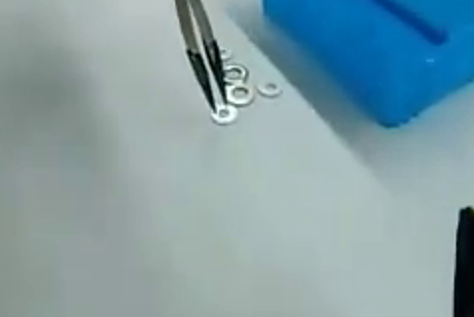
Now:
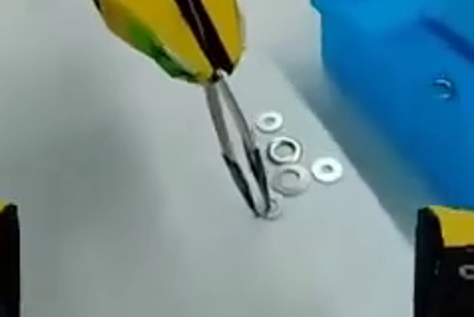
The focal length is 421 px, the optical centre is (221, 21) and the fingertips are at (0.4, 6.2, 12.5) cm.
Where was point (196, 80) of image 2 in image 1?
out of view
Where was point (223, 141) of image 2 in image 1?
[187, 34]
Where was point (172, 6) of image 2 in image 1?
out of view
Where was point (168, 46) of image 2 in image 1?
out of view
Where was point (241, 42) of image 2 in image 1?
out of view
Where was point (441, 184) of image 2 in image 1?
[368, 100]
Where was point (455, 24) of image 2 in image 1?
out of view
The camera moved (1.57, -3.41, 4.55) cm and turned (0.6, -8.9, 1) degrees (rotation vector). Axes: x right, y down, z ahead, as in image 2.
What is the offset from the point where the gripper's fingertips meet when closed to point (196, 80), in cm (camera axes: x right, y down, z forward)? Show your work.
Match in image 1: out of view, so can't triangulate
Estimated depth ≈ 13.6 cm
Right of the camera = (x - centre x) · depth / focal length = (196 - 221) · 13.6 / 421 = -0.8 cm
Down from the camera = (y - centre y) · depth / focal length = (80 - 21) · 13.6 / 421 = 1.9 cm
Offset = (right, down, depth) - fingertips = (-0.8, 1.9, 13.6) - (0.4, 6.2, 12.5) = (-1.2, -4.3, 1.1) cm
Between the fingers? no
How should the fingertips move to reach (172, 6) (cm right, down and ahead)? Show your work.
Match in image 1: out of view, so can't triangulate
Estimated depth ≈ 13.6 cm
Right of the camera = (x - centre x) · depth / focal length = (172 - 221) · 13.6 / 421 = -1.6 cm
Down from the camera = (y - centre y) · depth / focal length = (6 - 21) · 13.6 / 421 = -0.5 cm
Offset = (right, down, depth) - fingertips = (-1.6, -0.5, 13.6) - (0.4, 6.2, 12.5) = (-2.0, -6.7, 1.1) cm
Between the fingers? no
